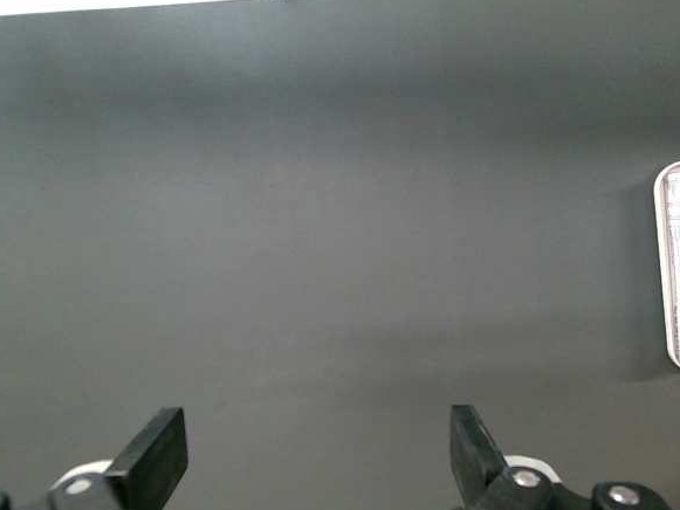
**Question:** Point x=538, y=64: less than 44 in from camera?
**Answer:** Yes.

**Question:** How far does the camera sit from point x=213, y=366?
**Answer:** 58 cm.

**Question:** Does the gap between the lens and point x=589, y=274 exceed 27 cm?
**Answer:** Yes.

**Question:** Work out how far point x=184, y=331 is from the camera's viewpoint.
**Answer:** 58 cm.

